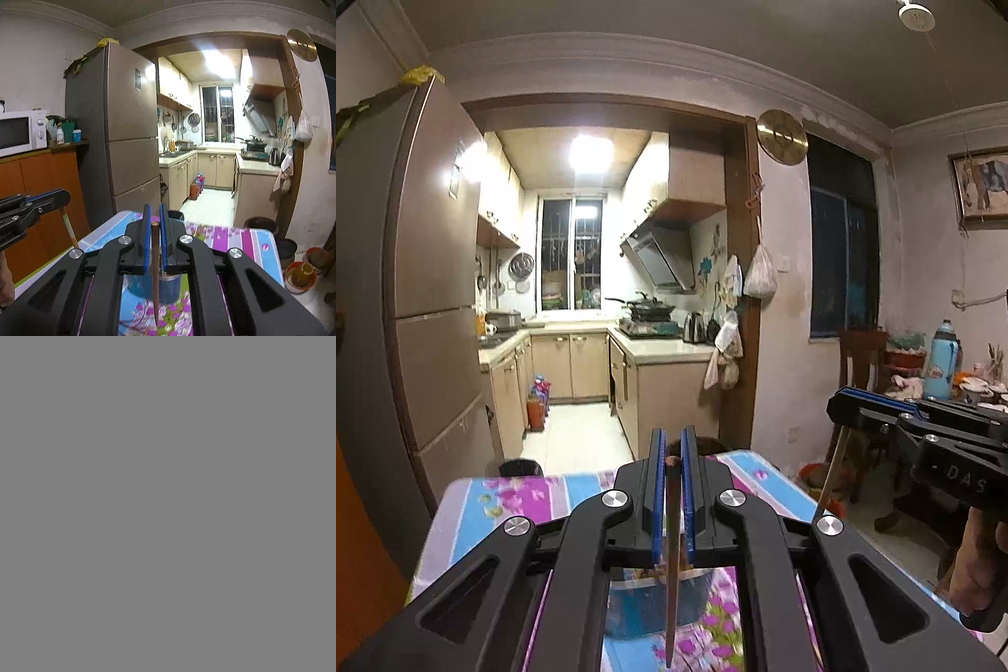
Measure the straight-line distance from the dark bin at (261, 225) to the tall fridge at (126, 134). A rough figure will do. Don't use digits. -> One hundred fifty-six centimetres.
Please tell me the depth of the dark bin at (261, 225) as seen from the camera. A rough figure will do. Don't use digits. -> One hundred thirty-nine centimetres.
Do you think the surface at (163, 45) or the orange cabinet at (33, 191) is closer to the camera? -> The orange cabinet at (33, 191).
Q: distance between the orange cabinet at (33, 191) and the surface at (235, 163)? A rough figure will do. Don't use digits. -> Two hundred eighty-five centimetres.
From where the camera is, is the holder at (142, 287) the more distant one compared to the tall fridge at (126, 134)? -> No.
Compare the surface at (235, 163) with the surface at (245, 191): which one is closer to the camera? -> The surface at (245, 191).
